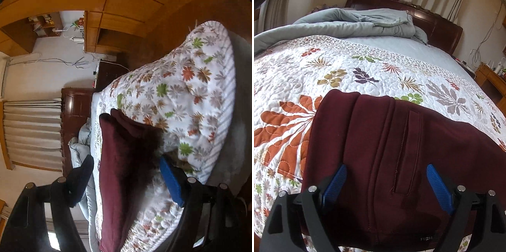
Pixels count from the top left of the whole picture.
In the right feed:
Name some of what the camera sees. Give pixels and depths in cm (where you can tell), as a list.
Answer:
- dark wooden headboard (441, 25)
- rumpled grey duvet (348, 21)
- flowered quilt (329, 64): 29.2 cm

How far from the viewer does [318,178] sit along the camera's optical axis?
9.5cm

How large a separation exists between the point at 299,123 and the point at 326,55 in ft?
1.02

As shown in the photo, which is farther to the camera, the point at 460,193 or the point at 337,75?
the point at 337,75

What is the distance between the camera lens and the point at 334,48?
15.45 inches

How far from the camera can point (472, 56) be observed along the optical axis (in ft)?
4.59

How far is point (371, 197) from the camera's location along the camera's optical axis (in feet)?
0.30

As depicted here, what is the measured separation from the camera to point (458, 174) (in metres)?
0.12

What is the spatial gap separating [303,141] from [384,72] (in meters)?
0.30

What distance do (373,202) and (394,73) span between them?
360 millimetres

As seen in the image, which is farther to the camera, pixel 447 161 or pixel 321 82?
pixel 321 82

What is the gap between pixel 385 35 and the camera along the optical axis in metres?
0.80

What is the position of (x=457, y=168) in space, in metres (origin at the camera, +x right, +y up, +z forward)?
(0.102, -0.056, 0.126)

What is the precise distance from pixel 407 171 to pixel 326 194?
0.247ft

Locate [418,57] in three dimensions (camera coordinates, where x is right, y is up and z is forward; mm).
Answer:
(223, 420, 603)

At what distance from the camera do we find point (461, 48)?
1380 millimetres

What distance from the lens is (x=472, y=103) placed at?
1.170ft

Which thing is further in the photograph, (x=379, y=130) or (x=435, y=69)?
(x=435, y=69)
